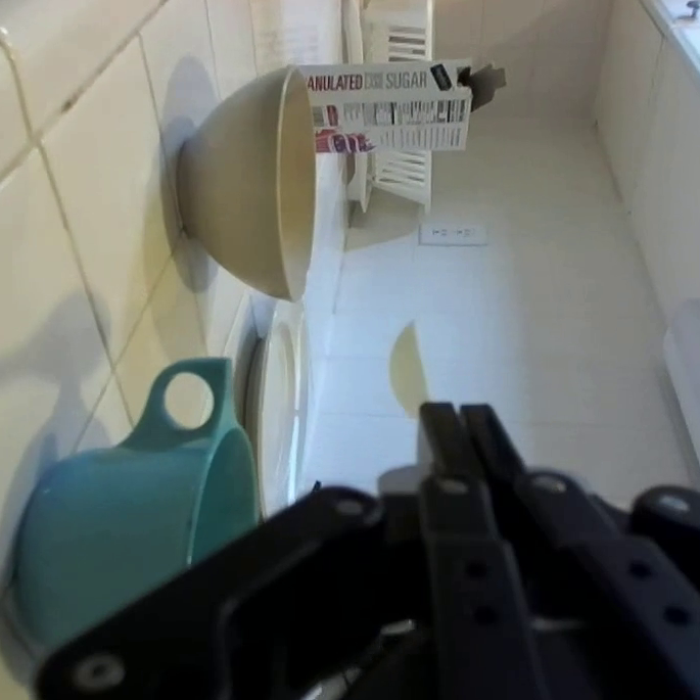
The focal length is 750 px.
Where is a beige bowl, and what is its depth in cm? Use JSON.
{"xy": [247, 154], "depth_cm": 35.3}
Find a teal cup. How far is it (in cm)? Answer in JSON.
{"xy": [139, 504], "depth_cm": 23.6}
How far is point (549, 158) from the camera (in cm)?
150.3
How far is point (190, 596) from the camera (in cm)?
9.8
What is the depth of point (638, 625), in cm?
8.7
